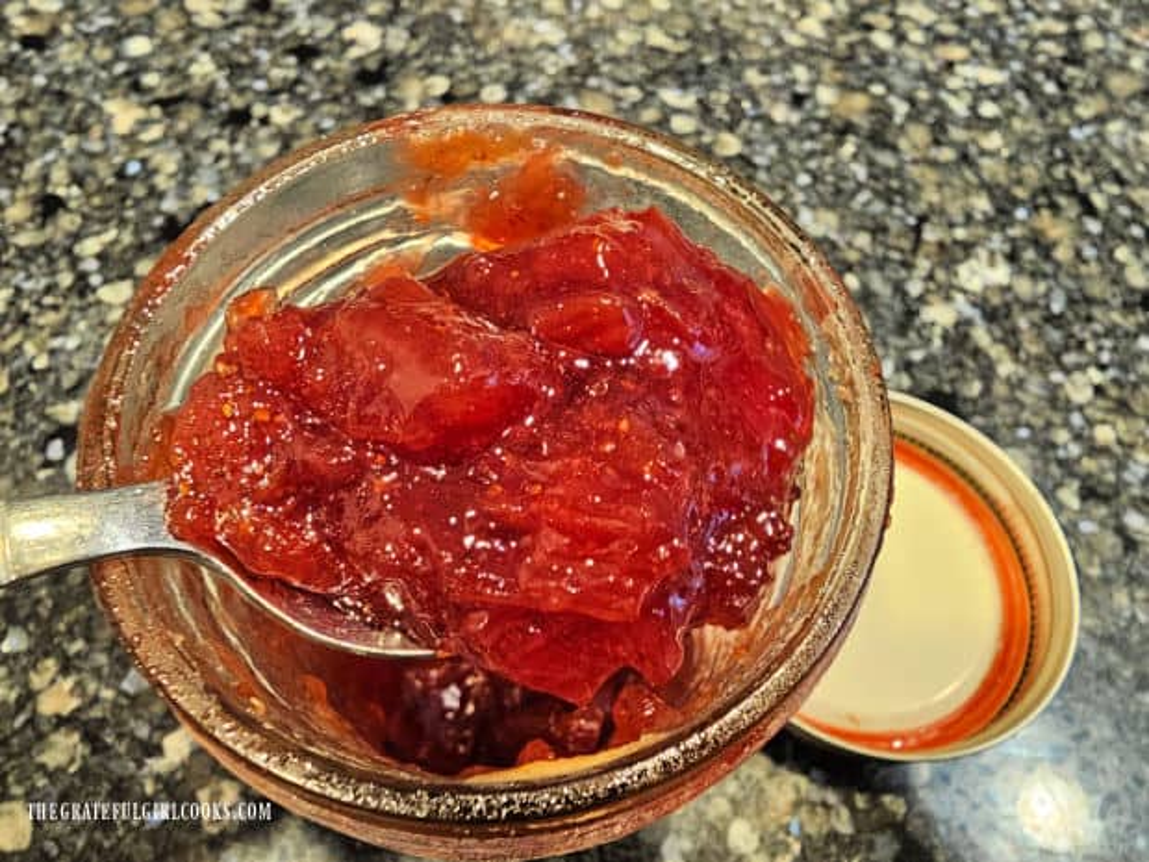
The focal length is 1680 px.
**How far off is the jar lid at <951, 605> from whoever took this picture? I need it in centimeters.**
31.4

